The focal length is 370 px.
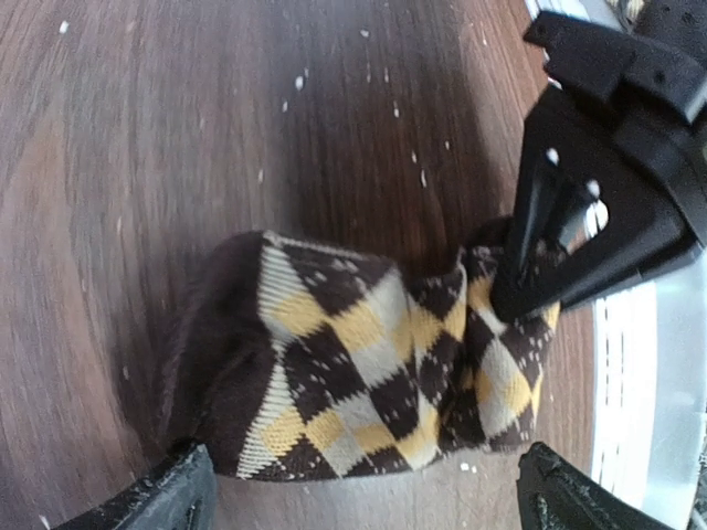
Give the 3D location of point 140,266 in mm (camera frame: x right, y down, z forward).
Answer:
(-63, -3, 93)

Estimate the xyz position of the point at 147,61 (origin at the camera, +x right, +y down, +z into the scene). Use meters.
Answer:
(-0.071, -0.071, 0.095)

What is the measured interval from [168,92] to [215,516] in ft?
0.445

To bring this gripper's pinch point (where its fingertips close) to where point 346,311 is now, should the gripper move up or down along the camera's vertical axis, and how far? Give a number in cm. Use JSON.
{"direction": "up", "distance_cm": 4.4}

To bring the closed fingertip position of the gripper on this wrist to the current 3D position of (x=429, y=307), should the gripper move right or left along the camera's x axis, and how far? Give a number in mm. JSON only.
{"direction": "right", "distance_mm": 22}

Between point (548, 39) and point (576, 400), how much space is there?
7.66 inches

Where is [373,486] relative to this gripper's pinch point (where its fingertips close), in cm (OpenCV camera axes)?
(0.3, 2.4, 2.9)

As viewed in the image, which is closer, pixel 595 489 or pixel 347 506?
pixel 595 489

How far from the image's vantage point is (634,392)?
239 millimetres

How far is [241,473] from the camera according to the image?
0.084 metres

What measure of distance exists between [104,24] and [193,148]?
6.2cm

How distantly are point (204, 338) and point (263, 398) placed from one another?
0.022 metres

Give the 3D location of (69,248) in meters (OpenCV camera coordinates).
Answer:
(-0.083, -0.008, 0.082)

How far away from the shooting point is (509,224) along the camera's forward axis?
146 millimetres

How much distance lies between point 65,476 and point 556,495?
0.133 meters

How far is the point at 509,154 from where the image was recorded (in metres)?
0.175

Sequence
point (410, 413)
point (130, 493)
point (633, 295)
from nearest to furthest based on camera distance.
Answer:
point (130, 493) < point (410, 413) < point (633, 295)

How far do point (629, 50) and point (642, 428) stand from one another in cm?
32.7

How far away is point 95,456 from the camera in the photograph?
80 millimetres

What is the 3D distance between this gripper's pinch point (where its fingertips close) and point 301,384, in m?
0.030

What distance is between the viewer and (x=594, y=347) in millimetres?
207

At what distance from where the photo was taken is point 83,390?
0.081 m

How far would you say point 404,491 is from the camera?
5.07 inches

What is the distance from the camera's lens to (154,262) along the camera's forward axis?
0.311 ft

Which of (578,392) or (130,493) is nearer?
(130,493)

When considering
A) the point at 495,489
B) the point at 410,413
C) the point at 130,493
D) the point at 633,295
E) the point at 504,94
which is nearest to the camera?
the point at 130,493

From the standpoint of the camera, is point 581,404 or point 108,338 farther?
point 581,404
